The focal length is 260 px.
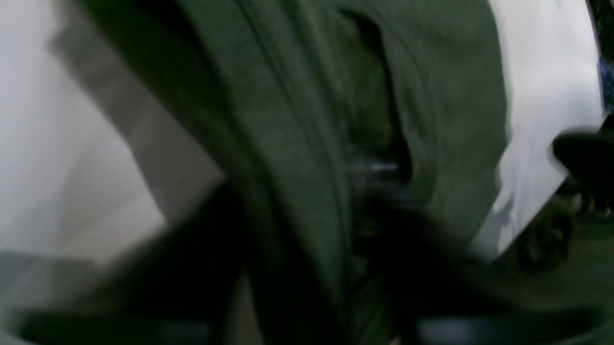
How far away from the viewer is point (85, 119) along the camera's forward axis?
7.3cm

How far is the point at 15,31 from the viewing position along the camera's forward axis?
0.065m

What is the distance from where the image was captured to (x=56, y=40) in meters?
0.070

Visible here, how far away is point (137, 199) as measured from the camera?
0.077 metres

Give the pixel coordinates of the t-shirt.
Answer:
[297, 125]
